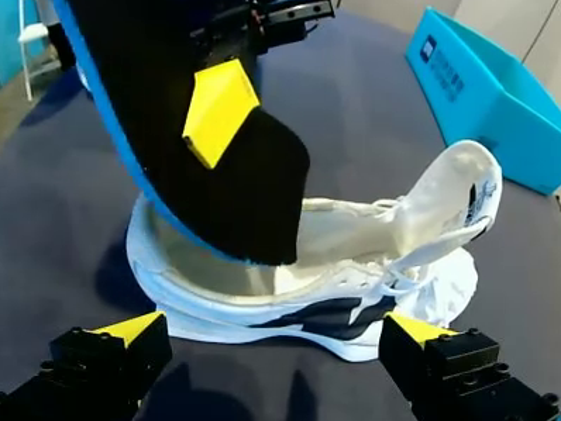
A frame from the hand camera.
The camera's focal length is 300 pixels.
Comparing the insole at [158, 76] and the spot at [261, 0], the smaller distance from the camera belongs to the insole at [158, 76].
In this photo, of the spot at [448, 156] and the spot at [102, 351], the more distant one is the spot at [448, 156].
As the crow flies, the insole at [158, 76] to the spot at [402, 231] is 160 mm.
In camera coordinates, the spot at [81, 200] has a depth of 251 mm.
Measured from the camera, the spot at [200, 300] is 147 mm away.
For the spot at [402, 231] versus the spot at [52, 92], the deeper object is the spot at [52, 92].
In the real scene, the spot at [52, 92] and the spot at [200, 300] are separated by 428 mm, point to point.
